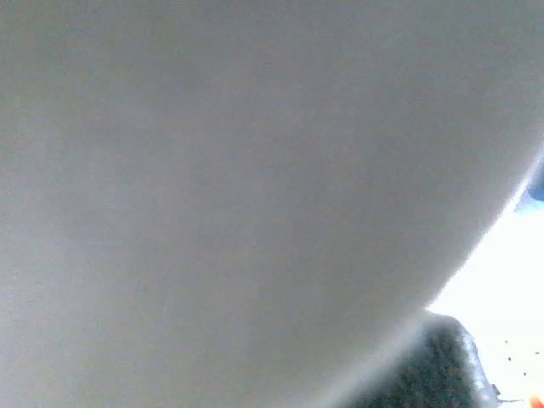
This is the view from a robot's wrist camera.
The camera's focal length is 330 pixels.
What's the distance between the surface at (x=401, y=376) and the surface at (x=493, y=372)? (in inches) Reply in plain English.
The surface at (x=493, y=372) lies at a distance from the surface at (x=401, y=376) of about 18.4 inches.

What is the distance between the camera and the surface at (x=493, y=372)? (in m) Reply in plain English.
Measured from the camera, the surface at (x=493, y=372) is 0.385 metres away.

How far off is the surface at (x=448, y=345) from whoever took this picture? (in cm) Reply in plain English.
From the viewpoint of this photo, the surface at (x=448, y=345) is 3.2 centimetres away.

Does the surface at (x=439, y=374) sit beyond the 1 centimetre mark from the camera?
yes

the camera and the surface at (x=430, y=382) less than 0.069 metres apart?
yes

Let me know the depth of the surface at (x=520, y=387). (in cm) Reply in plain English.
The distance from the camera to the surface at (x=520, y=387) is 35.7 centimetres.

